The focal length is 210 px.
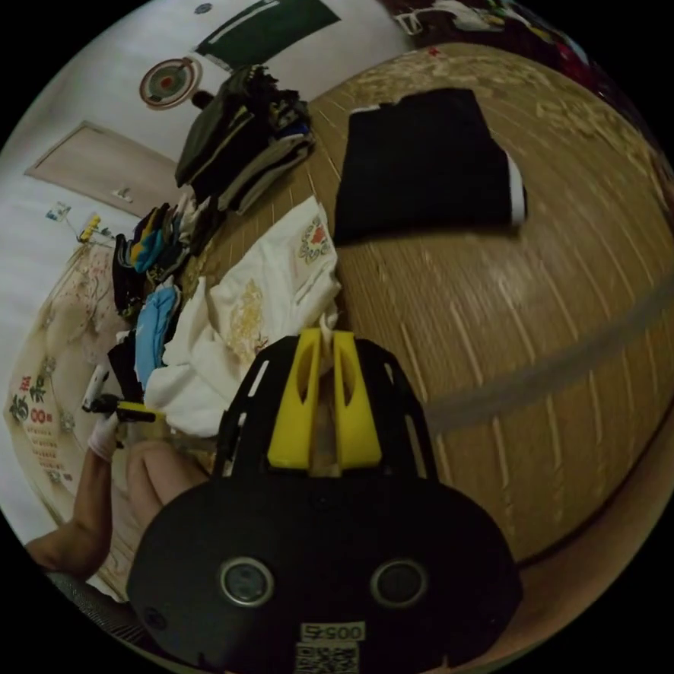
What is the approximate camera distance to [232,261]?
0.510 m

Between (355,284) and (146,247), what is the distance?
0.877 metres

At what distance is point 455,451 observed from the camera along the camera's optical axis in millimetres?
186

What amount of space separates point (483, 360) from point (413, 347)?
78 millimetres

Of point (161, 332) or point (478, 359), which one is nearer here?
point (478, 359)

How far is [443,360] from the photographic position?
0.214 metres

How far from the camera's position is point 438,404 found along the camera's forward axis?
0.207 meters

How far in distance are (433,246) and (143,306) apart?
1223mm

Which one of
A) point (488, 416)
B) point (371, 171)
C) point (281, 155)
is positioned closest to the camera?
point (488, 416)

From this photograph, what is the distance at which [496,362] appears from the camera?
185mm

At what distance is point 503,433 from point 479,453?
32 millimetres

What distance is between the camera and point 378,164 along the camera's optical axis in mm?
286

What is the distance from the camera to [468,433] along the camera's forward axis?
0.184 meters

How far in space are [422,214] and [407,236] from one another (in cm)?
3.7

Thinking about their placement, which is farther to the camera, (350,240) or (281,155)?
(281,155)

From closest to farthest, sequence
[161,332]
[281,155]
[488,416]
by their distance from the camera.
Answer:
[488,416] < [281,155] < [161,332]

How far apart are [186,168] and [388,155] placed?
0.469m

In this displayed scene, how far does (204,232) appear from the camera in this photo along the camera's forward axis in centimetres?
64.0

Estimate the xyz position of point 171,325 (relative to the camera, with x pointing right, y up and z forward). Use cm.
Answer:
(-60.2, 4.2, 63.9)

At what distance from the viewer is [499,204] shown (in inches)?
7.00

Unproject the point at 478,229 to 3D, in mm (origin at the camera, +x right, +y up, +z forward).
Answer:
(177, 132, 214)

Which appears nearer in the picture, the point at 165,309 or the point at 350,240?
the point at 350,240

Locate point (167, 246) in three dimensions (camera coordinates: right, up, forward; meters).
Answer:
(-0.684, 0.374, 0.658)
